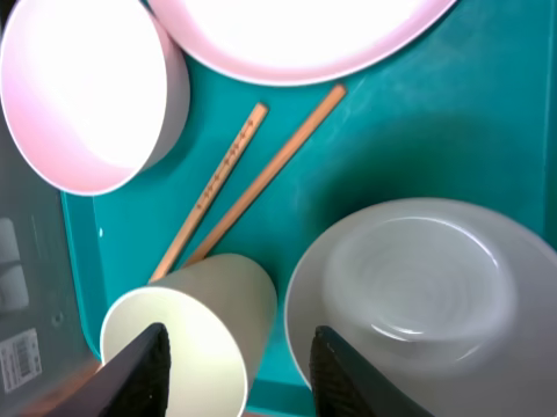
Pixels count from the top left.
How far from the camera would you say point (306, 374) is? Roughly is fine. 191 millimeters.
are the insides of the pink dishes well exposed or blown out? blown out, very bright
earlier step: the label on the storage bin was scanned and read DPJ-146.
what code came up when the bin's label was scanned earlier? the bin's label read DPJ-146.
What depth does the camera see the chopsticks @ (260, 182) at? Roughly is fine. 221 millimeters.
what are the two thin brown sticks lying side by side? they look like a pair of wooden chopsticks.
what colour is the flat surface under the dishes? teal
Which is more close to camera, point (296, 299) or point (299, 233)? Point (296, 299).
